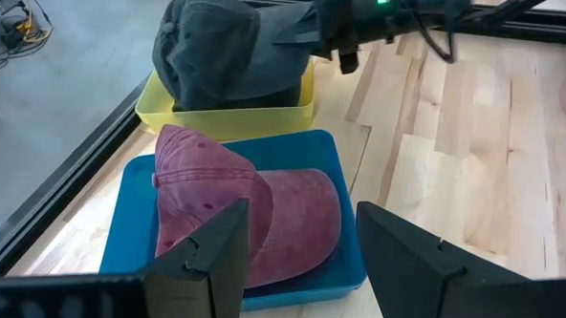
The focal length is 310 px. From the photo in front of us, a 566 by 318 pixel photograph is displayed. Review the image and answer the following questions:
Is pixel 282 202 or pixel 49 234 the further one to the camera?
pixel 49 234

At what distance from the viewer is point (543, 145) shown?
1.337ft

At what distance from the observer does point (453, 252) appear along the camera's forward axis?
2.74 inches

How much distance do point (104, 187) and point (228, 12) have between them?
296 mm

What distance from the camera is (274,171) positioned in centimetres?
35.5

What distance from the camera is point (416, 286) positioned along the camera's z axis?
7.0 centimetres

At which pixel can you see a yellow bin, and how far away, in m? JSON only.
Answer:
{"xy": [229, 120], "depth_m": 0.426}

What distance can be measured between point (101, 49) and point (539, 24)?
256.2 cm

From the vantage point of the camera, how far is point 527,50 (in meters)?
0.53

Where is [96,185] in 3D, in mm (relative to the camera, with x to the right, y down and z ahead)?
(-270, 39, 440)

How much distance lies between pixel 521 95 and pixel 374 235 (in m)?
0.51

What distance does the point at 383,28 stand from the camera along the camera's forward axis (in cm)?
33.9

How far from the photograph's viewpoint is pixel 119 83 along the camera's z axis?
2006 millimetres

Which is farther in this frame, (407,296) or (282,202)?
(282,202)

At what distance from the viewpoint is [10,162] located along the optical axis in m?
1.65

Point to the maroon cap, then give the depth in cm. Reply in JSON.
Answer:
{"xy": [300, 219], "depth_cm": 30.7}

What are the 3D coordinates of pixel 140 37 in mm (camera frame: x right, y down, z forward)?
(-1086, -922, 2321)

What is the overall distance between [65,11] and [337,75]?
3.15 metres

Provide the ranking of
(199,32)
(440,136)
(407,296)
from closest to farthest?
1. (407,296)
2. (199,32)
3. (440,136)
